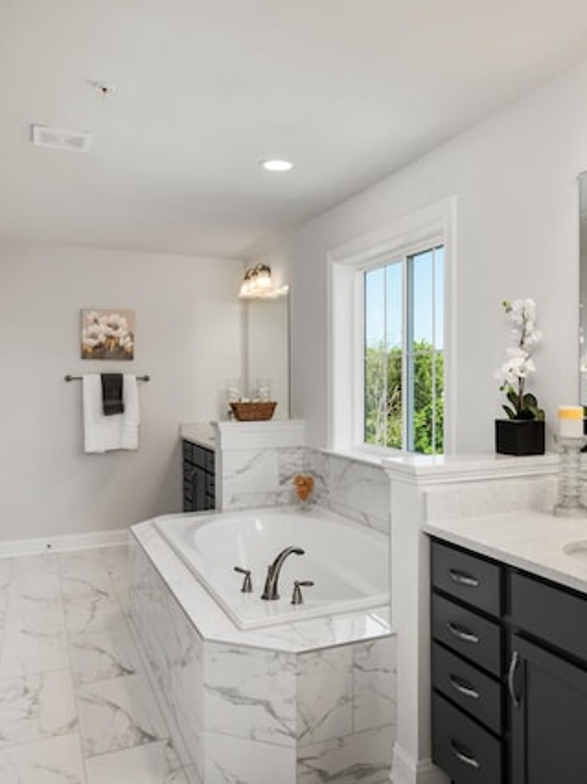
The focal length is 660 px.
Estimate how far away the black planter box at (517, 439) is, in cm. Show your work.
Endpoints: (494, 437), (545, 437)
Actual size ≈ 18.1 cm
Apparent size = 545 − 494 = 51 px
Depth = focal length × actual size / apparent size = 660 × 18.1 / 51 = 234.2 cm
